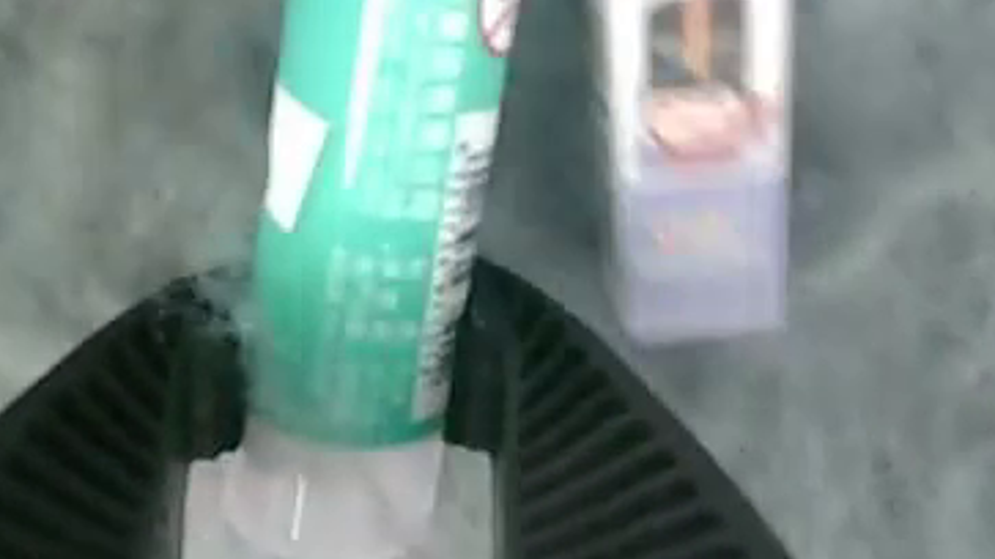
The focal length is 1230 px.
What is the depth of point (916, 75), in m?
0.13
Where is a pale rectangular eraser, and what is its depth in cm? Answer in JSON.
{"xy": [692, 31], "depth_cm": 11.5}
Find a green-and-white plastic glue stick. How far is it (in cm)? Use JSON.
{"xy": [396, 105], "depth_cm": 10.5}
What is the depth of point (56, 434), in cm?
10.0
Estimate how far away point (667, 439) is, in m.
0.10
